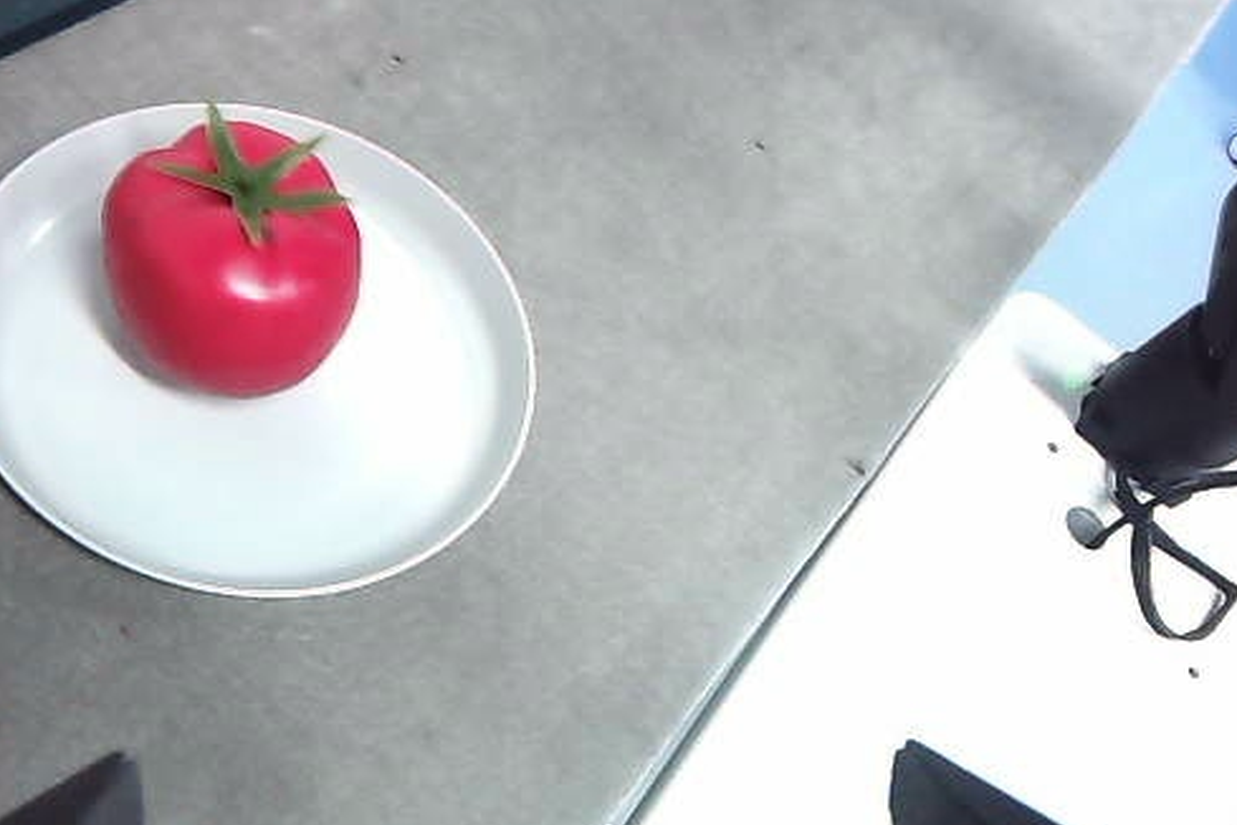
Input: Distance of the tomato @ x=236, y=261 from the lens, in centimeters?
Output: I'd say 33 centimeters.
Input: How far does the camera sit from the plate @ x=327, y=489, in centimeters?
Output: About 38 centimeters.
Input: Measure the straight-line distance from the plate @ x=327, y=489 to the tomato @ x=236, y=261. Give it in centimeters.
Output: It's about 8 centimeters.
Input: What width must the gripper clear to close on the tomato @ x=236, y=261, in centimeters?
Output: It's about 7 centimeters across.
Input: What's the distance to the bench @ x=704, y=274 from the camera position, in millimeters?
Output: It's 477 millimeters away.
